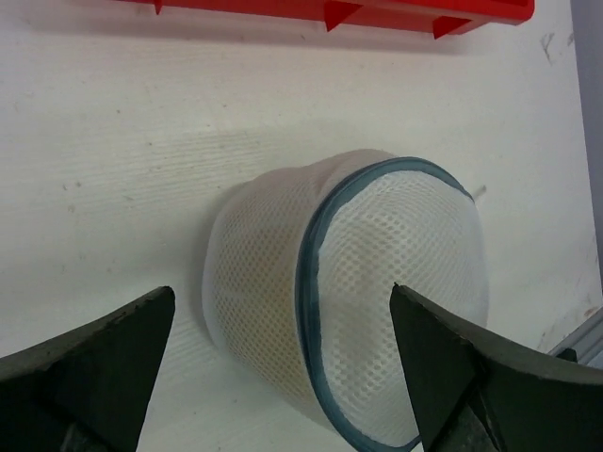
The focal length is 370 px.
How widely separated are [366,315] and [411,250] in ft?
0.128

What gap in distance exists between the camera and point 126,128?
0.246 metres

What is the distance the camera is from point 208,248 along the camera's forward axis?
0.267m

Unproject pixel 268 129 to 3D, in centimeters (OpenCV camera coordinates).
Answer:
(-3.2, -8.2, 30.1)

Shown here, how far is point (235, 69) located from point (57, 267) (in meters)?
0.189

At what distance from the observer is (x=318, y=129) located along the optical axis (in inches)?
12.90

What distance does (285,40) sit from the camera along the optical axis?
310 mm

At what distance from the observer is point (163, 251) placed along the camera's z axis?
25.9 cm

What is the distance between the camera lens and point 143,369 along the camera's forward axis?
11.6cm

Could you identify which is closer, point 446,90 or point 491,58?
point 446,90

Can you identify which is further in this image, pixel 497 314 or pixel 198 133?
pixel 497 314

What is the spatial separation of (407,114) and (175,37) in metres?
0.236

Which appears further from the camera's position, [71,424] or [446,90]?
[446,90]

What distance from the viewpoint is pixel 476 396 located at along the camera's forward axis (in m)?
0.079

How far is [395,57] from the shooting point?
0.377m

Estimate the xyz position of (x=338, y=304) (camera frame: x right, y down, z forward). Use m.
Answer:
(0.014, 0.035, 0.171)

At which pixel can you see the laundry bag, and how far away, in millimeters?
(377, 283), 175 millimeters
